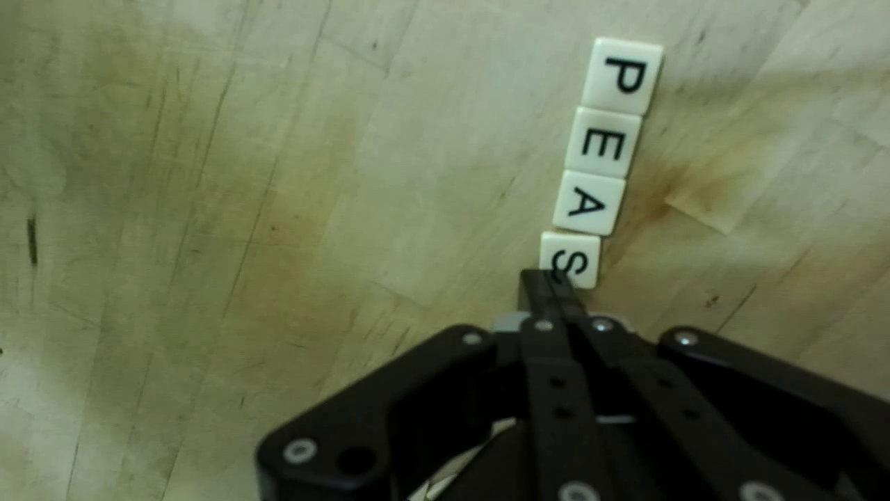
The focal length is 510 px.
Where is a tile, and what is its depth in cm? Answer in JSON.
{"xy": [626, 61], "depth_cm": 14.2}
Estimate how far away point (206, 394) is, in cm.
22.2
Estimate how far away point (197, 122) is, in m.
0.17
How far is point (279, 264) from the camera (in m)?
0.19
